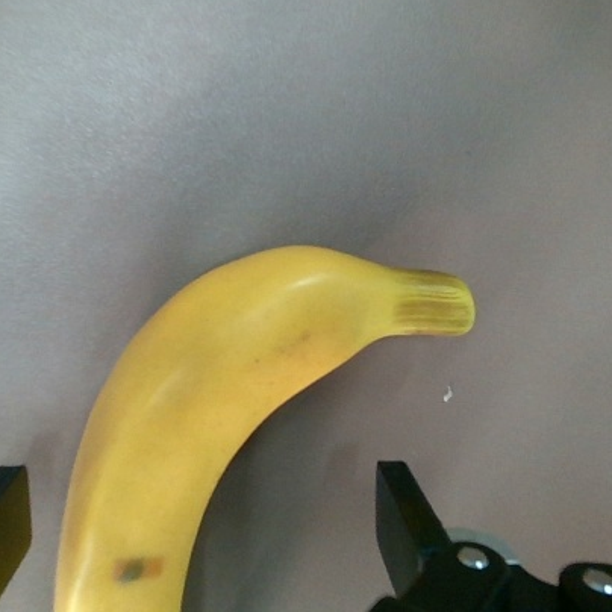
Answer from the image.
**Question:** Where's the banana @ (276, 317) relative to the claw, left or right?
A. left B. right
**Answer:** B

